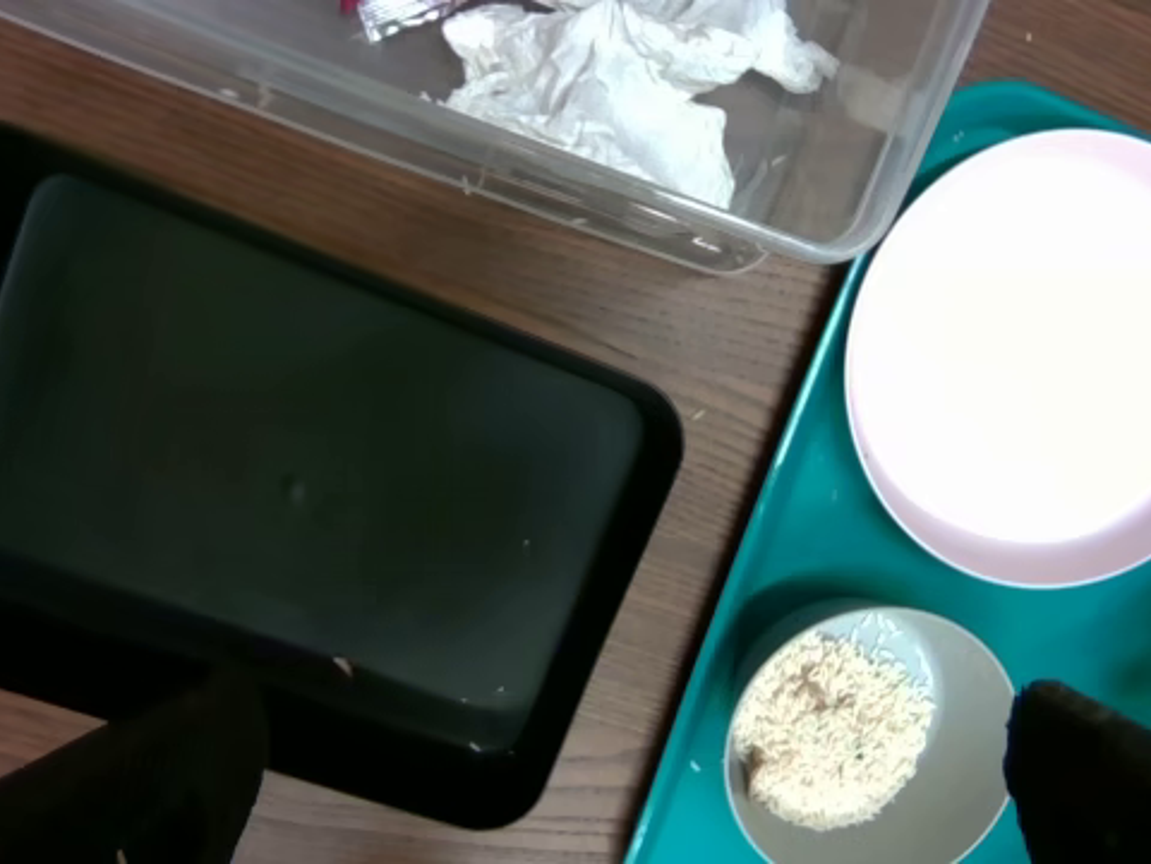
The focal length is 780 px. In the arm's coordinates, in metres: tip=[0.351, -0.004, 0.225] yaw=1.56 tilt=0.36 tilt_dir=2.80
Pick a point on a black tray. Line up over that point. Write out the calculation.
Black tray: at (257, 466)
Where the gripper would land: (572, 451)
Offset right in the picture ≈ -0.125 m
Offset up in the picture ≈ -0.005 m
Picture right, in the arm's axes = (cos(yaw), sin(yaw)) = (cos(1.56), sin(1.56)) = (0.011, 1.000)
Picture up, in the arm's axes = (-sin(yaw), cos(yaw)) = (-1.000, 0.011)
Move = offset right × picture right + offset up × picture up = -0.125 × (0.011, 1.000) + (-0.005) × (-1.000, 0.011) = (0.004, -0.125) m
Goal = tip + move = (0.351, -0.004) + (0.004, -0.125) = (0.355, -0.129) m
Length of the move = √(0.004² + (-0.125)²) = 0.125 m
Lined up before moving (within 0.02 m)? 0.125 ≥ 0.02, so no
